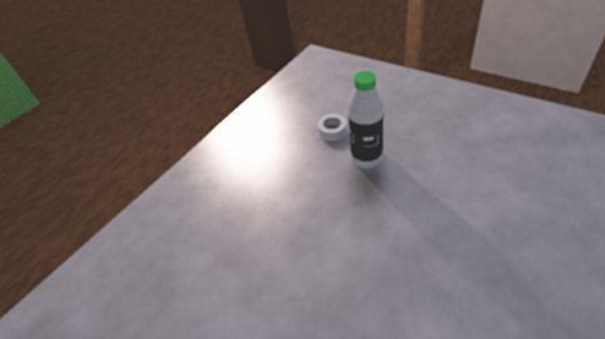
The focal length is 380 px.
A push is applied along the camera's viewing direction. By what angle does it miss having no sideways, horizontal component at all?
42 degrees
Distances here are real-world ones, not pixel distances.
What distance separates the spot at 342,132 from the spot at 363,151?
8 cm
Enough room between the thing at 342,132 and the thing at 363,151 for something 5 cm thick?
no
